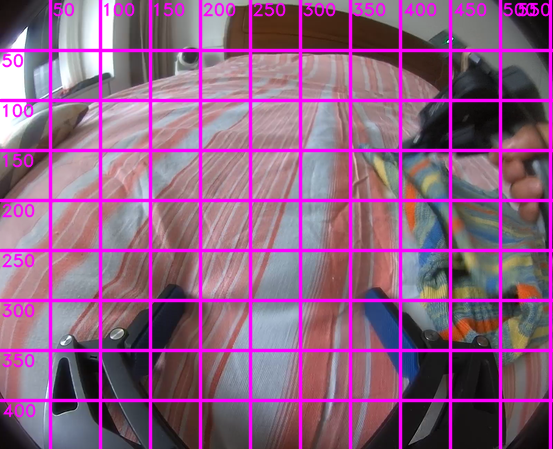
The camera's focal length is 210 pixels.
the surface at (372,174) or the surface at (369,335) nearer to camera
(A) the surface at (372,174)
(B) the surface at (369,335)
B
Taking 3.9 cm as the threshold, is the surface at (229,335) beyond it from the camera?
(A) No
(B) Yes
B
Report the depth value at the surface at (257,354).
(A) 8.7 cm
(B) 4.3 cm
A
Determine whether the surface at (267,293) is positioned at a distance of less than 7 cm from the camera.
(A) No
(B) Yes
A
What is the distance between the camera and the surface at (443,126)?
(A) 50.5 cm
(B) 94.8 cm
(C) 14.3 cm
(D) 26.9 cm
C
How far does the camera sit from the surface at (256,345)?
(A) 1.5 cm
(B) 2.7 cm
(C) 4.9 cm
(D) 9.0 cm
D
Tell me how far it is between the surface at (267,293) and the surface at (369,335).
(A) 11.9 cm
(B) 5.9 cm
B
